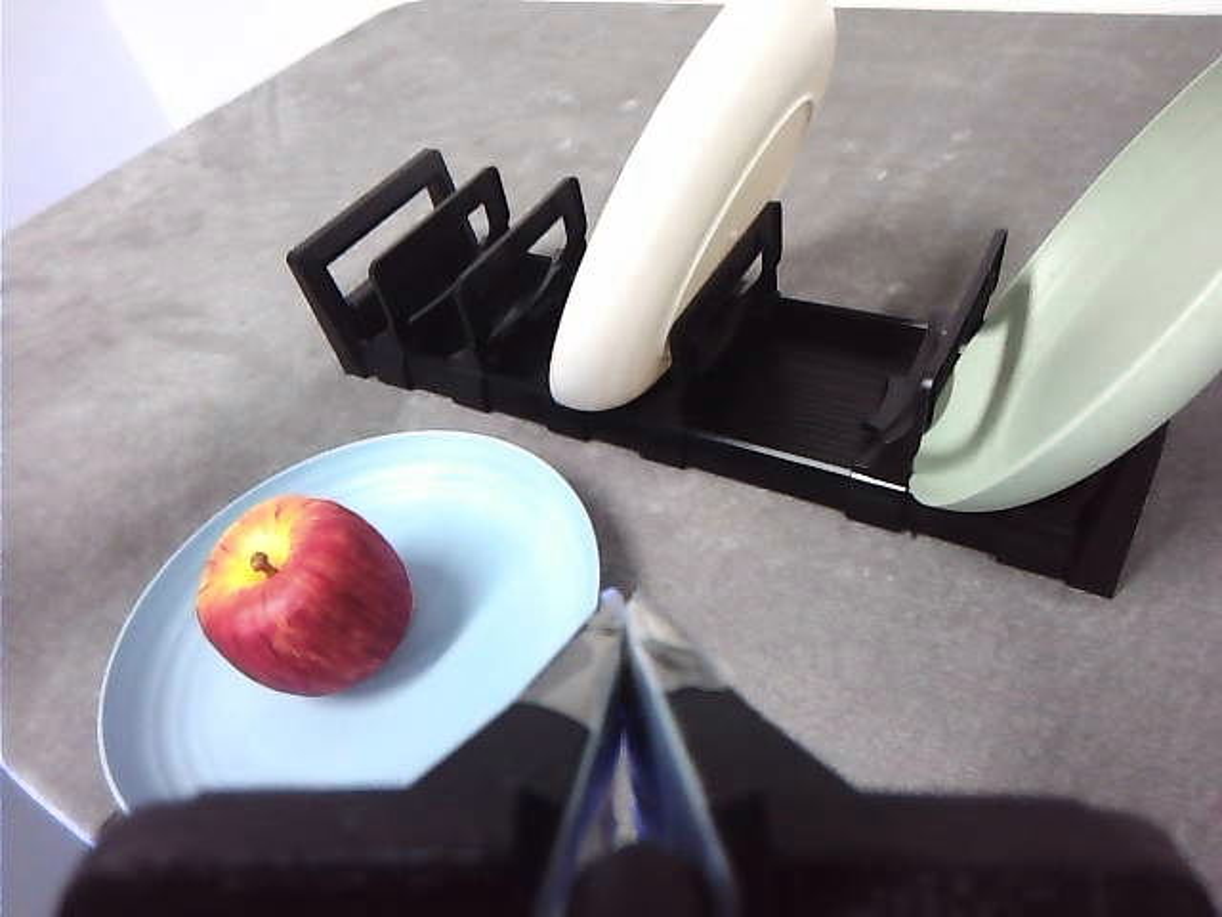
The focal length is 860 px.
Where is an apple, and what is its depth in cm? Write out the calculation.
Location: (308, 595)
Opposite edges: (214, 550), (398, 643)
Span in the image = sqrt((398 - 214)**2 + (643 - 550)**2) = 206 px
Physical span ~ 7.6 cm
Depth = focal length * physical span / span in the image = 860 * 7.6 / 206 = 31.7 cm
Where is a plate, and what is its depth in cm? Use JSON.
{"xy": [487, 554], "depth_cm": 37.5}
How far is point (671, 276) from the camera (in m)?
0.301
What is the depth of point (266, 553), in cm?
31.3
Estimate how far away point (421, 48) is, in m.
0.862
